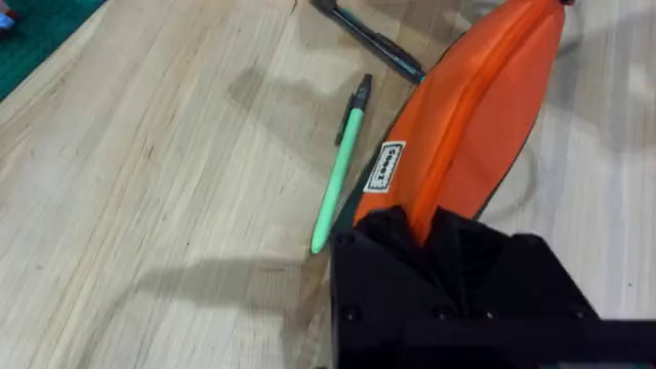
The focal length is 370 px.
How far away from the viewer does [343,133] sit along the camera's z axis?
284mm

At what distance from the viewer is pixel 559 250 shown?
0.277 m

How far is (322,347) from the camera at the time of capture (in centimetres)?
24.4

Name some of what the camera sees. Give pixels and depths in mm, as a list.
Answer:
- green pen (338,176): 270 mm

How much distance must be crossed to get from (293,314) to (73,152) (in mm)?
192

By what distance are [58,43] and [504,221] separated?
0.363 meters

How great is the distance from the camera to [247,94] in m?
0.289

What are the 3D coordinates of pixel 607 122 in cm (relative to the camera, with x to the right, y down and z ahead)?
(23.6, -5.5, 31.3)

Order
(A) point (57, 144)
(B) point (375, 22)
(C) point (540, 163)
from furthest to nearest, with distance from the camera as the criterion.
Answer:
1. (B) point (375, 22)
2. (C) point (540, 163)
3. (A) point (57, 144)

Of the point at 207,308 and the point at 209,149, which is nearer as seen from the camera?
the point at 207,308

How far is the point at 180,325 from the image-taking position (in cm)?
24.0

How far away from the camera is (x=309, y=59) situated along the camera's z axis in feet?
0.993

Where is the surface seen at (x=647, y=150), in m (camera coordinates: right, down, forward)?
(0.266, -0.032, 0.309)

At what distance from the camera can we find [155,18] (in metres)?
0.300

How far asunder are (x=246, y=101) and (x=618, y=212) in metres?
0.301

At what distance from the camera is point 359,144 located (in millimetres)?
286

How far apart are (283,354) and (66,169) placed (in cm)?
19.6

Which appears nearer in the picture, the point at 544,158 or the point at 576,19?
the point at 544,158
